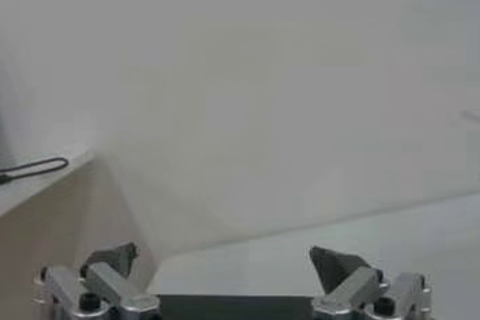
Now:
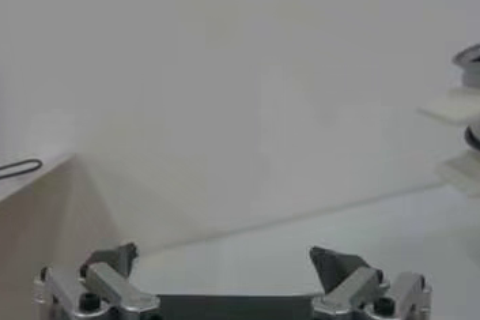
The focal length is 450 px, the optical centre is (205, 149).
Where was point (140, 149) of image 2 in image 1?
[165, 149]
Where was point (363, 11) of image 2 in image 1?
[397, 13]
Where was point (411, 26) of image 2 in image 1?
[446, 29]
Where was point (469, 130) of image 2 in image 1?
out of view
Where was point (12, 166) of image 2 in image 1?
[38, 164]
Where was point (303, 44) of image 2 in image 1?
[334, 45]
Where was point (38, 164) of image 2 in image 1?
[64, 162]
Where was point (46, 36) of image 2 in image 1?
[73, 34]
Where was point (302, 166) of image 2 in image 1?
[330, 171]
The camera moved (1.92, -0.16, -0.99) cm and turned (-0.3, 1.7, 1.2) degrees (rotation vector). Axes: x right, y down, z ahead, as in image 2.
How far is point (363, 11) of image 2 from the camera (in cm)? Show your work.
Same point in image 1: (397, 13)
Lens distortion: small
With the camera's turn undone = (397, 13) rotated by (0.3, -1.7, -1.2) degrees = (379, 8)
Disparity in x = 379 - 363 = 16 px
Pixels from centre = 379 - 205 = 174 px
Depth = (focal length * move right - pixels from centre * move ahead) / disparity = (450 * 1.92 - 174 * (-0.99)) / 16 = (864 - (-172.26)) / 16 = 1036.26 / 16 = 64.8 cm
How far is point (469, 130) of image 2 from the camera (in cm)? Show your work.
Same point in image 1: out of view, so can't triangulate
Estimated depth ≈ 39.4 cm
